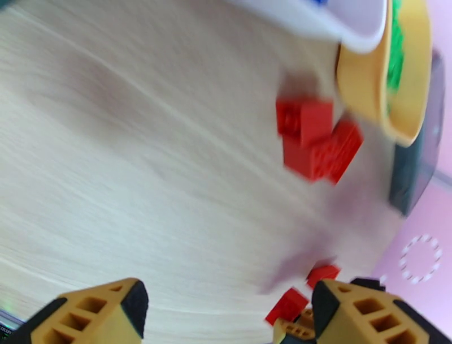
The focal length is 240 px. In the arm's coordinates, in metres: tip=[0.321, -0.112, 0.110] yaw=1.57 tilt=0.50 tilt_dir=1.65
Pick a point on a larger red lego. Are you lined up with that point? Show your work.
Larger red lego: pixel (292, 302)
Where the gripper would land: (163, 190)
Offset right in the picture ≈ 0.112 m
Offset up in the picture ≈ -0.156 m
Picture right, in the arm's axes = (cos(yaw), sin(yaw)) = (cos(1.57), sin(1.57)) = (0.001, 1.000)
Picture up, in the arm's axes = (-sin(yaw), cos(yaw)) = (-1.000, 0.001)
Move = offset right × picture right + offset up × picture up = 0.112 × (0.001, 1.000) + (-0.156) × (-1.000, 0.001) = (0.156, 0.112) m
Target = tip + move = (0.321, -0.112) + (0.156, 0.112) = (0.477, 0.000) m
Length of the move = √(0.156² + 0.112²) = 0.192 m
Lined up (within 0.02 m)? 0.192 ≥ 0.02, so no
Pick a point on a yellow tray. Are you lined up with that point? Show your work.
Yellow tray: pixel (361, 74)
Where the gripper would land: (163, 190)
Offset right in the picture ≈ 0.162 m
Offset up in the picture ≈ 0.092 m
Picture right, in the arm's axes = (cos(yaw), sin(yaw)) = (cos(1.57), sin(1.57)) = (0.001, 1.000)
Picture up, in the arm's axes = (-sin(yaw), cos(yaw)) = (-1.000, 0.001)
Move = offset right × picture right + offset up × picture up = 0.162 × (0.001, 1.000) + 0.092 × (-1.000, 0.001) = (-0.092, 0.162) m
Target = tip + move = (0.321, -0.112) + (-0.092, 0.162) = (0.229, 0.050) m
Length of the move = √((-0.092)² + 0.162²) = 0.186 m
Lined up (within 0.02 m)? 0.186 ≥ 0.02, so no
